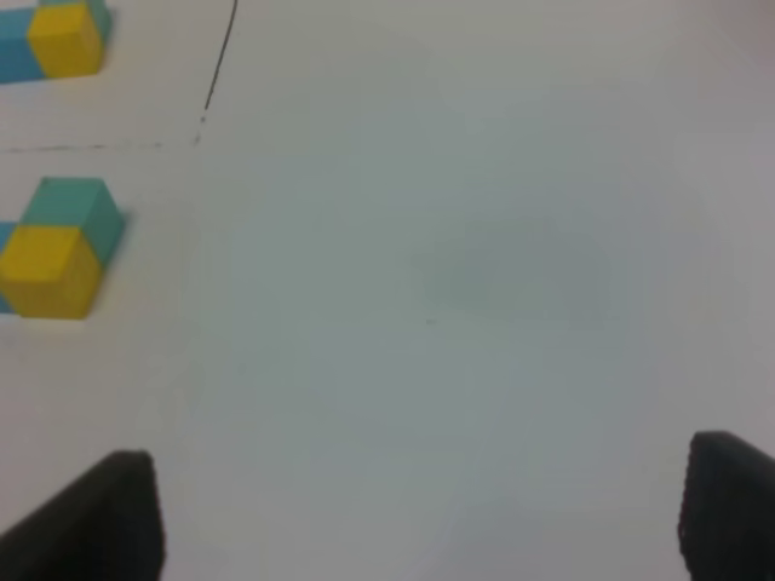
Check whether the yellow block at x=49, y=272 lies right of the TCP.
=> No.
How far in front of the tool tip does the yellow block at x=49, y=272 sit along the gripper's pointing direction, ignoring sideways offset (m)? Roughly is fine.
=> 0.23 m.
